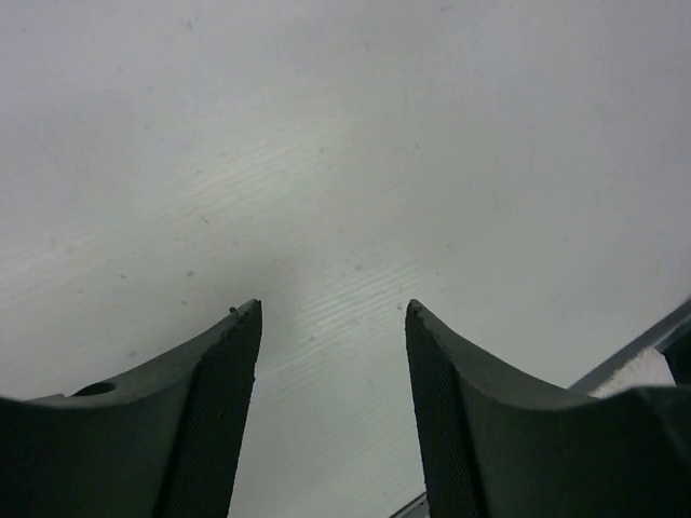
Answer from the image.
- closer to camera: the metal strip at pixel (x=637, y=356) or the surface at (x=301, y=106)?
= surface at (x=301, y=106)
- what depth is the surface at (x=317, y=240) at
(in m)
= 0.248
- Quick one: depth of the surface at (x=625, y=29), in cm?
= 32.2
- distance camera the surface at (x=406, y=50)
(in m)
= 0.266
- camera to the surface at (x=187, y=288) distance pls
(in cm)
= 22.6
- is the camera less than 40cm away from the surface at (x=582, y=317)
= Yes
